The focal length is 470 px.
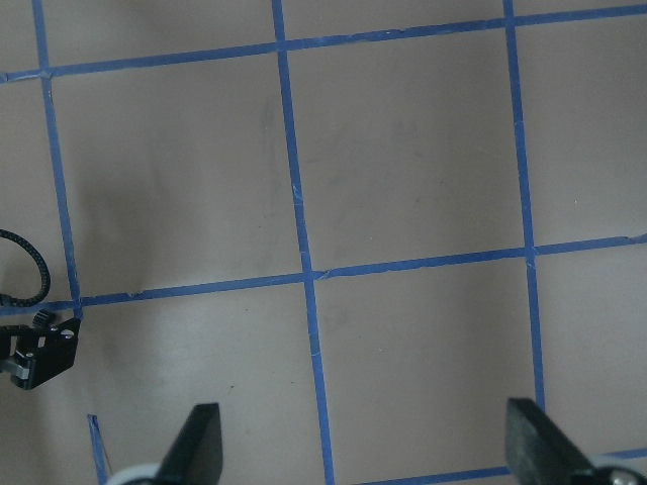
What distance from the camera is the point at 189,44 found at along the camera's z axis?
48.0cm

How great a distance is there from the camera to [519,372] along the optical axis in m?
0.510

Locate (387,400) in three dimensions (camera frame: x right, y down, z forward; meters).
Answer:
(0.067, 0.171, 0.509)

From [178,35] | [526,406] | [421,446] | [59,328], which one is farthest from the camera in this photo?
[421,446]

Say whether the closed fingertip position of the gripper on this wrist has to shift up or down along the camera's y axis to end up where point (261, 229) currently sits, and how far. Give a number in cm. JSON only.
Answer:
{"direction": "up", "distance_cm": 7.1}

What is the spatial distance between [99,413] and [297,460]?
0.219 m

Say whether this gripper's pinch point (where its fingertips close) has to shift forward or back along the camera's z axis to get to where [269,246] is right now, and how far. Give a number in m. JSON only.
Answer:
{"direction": "forward", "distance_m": 0.336}

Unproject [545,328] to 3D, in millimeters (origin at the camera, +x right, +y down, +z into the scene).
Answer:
(237, 93, 507)

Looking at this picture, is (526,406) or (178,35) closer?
(526,406)

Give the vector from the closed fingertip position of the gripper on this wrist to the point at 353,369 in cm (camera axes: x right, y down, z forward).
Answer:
(1.8, 7.9, 34.6)

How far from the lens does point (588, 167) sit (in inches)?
19.53

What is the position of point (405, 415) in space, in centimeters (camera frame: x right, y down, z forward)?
(8.7, 18.8, 51.1)

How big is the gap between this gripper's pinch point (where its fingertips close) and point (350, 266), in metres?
0.341

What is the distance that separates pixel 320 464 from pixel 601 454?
0.311m

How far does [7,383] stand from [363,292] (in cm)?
39.3

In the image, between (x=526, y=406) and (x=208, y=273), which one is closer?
(x=526, y=406)

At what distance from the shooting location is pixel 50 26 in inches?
18.74

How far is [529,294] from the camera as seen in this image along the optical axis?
1.655 feet

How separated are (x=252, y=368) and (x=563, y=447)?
42.2 centimetres

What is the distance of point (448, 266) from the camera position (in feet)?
1.643

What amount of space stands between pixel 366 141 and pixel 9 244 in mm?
388

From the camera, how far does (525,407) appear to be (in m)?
0.135

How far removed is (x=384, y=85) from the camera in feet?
1.596

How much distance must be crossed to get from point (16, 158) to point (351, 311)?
0.383 meters

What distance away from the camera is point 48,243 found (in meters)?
0.491

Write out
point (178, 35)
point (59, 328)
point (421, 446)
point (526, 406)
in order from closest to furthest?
point (526, 406), point (59, 328), point (178, 35), point (421, 446)

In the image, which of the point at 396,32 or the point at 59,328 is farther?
the point at 396,32
